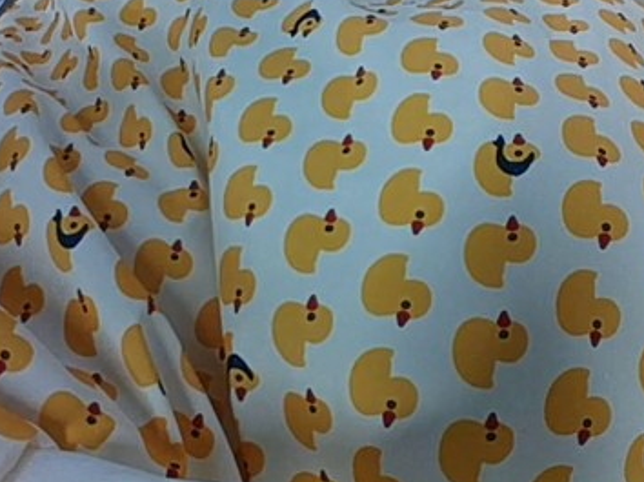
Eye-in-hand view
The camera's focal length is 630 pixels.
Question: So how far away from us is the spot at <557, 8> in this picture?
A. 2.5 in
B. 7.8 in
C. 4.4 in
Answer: B

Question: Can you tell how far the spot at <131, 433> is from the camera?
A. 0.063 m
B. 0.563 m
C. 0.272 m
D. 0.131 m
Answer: D

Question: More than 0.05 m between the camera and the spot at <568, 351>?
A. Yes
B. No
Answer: A

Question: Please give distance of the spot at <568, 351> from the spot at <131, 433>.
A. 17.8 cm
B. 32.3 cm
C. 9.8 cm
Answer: C

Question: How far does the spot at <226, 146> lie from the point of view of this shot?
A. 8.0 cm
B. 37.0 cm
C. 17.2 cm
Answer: C

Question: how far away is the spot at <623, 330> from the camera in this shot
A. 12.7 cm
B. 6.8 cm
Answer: A

